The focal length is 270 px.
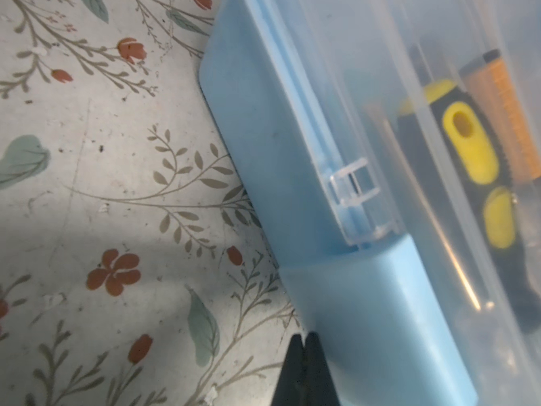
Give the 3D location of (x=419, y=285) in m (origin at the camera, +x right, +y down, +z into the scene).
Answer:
(0.039, 0.020, 0.068)

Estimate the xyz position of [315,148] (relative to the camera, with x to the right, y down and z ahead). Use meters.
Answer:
(0.014, -0.015, 0.080)

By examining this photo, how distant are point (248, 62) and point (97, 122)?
6.9 centimetres

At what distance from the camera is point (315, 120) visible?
3.15 inches

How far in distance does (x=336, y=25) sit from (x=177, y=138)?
9.1 cm

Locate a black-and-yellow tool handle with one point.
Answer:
(469,148)

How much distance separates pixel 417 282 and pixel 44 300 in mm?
122

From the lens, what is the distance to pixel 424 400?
0.070 meters

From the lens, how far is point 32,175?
0.111m

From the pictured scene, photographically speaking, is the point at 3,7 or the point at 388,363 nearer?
the point at 388,363

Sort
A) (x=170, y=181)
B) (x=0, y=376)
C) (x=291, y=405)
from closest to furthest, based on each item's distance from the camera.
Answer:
(x=291, y=405)
(x=0, y=376)
(x=170, y=181)

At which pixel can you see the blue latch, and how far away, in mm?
(369, 320), 76 mm

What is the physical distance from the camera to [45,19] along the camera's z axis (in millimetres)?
122

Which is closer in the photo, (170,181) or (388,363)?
(388,363)

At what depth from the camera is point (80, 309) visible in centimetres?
10.9

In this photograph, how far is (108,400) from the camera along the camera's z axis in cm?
10.7

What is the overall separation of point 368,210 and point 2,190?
124 millimetres

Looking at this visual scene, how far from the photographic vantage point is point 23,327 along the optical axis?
0.102m

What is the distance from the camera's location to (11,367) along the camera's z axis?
9.9 cm
